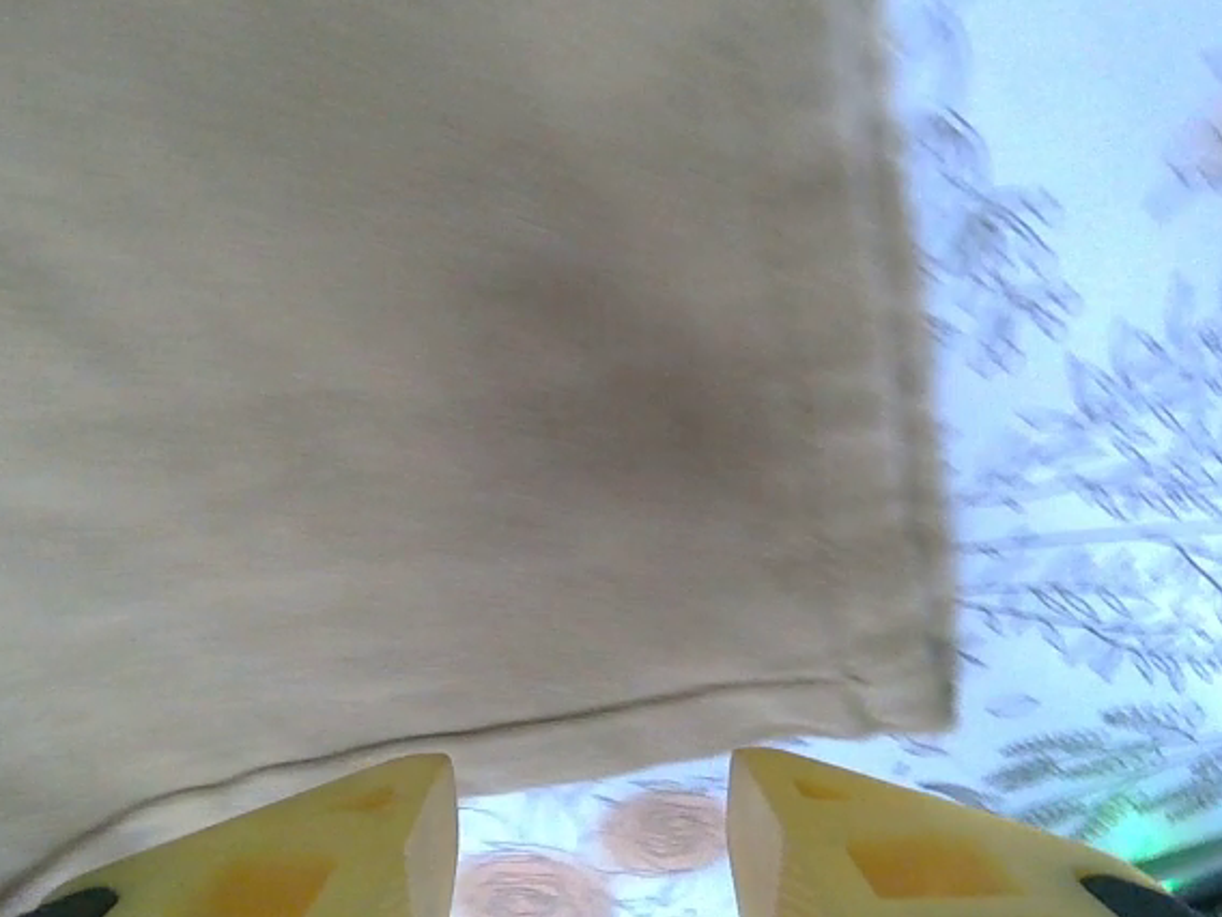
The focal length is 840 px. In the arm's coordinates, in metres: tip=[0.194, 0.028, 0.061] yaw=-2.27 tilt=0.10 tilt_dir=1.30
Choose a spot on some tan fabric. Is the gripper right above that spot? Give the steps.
Tan fabric: at (407, 345)
Spot straight below the gripper: (617, 542)
Offset right in the picture ≈ -0.031 m
Offset up in the picture ≈ 0.034 m
Picture right, in the arm's axes = (cos(yaw), sin(yaw)) = (cos(-2.27), sin(-2.27)) = (-0.644, -0.765)
Picture up, in the arm's axes = (-sin(yaw), cos(yaw)) = (0.765, -0.644)
Move = offset right × picture right + offset up × picture up = -0.031 × (-0.644, -0.765) + 0.034 × (0.765, -0.644) = (0.046, 0.002) m
Target = tip + move = (0.194, 0.028) + (0.046, 0.002) = (0.240, 0.030) m
Distance to move = √(0.046² + 0.002²) = 0.046 m
Lined up (within 0.02 m)? 0.046 ≥ 0.02, so no
